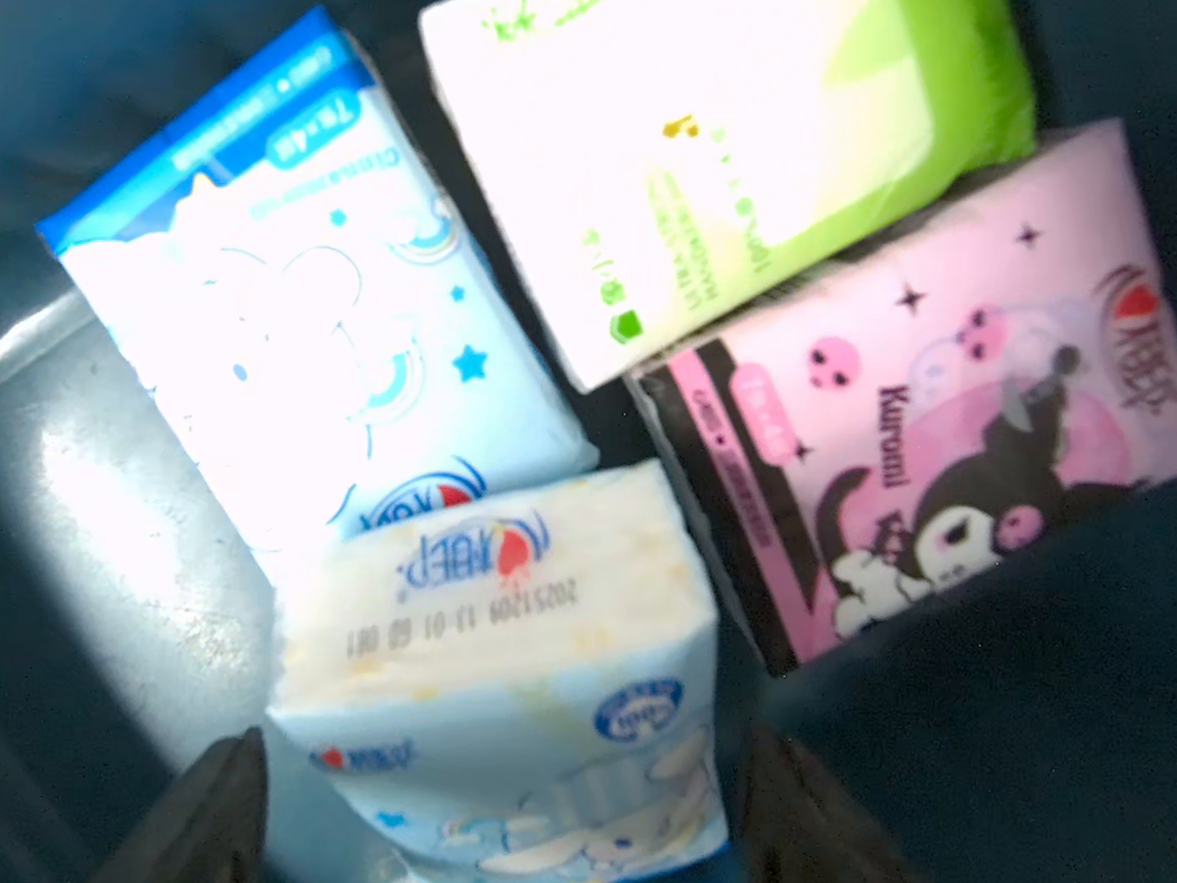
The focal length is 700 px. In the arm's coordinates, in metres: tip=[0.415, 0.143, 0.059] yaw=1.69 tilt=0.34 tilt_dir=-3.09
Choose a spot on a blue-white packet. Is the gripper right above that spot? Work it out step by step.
Blue-white packet: at (500, 676)
Where the gripper would land: (500, 762)
Offset right in the image ≈ 0.000 m
Offset up in the image ≈ 0.019 m
Image right, in the arm's axes = (cos(yaw), sin(yaw)) = (cos(1.69), sin(1.69)) = (-0.119, 0.993)
Image up, in the arm's axes = (-sin(yaw), cos(yaw)) = (-0.993, -0.119)
Move = offset right × image right + offset up × image up = 0.000 × (-0.119, 0.993) + 0.019 × (-0.993, -0.119) = (-0.019, -0.002) m
Goal = tip + move = (0.415, 0.143) + (-0.019, -0.002) = (0.396, 0.141) m
Length of the move = √((-0.019)² + (-0.002)²) = 0.019 m
Lined up (within 0.02 m)? 0.019 < 0.02, so yes
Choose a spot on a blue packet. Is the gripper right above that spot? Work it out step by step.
Blue packet: at (306, 310)
Where the gripper would land: (500, 762)
Offset right in the image ≈ -0.027 m
Offset up in the image ≈ 0.057 m
Image right, in the arm's axes = (cos(yaw), sin(yaw)) = (cos(1.69), sin(1.69)) = (-0.119, 0.993)
Image up, in the arm's axes = (-sin(yaw), cos(yaw)) = (-0.993, -0.119)
Move = offset right × image right + offset up × image up = -0.027 × (-0.119, 0.993) + 0.057 × (-0.993, -0.119) = (-0.053, -0.034) m
Goal = tip + move = (0.415, 0.143) + (-0.053, -0.034) = (0.362, 0.109) m
Length of the move = √((-0.053)² + (-0.034)²) = 0.063 m
Lined up (within 0.02 m)? 0.063 ≥ 0.02, so no
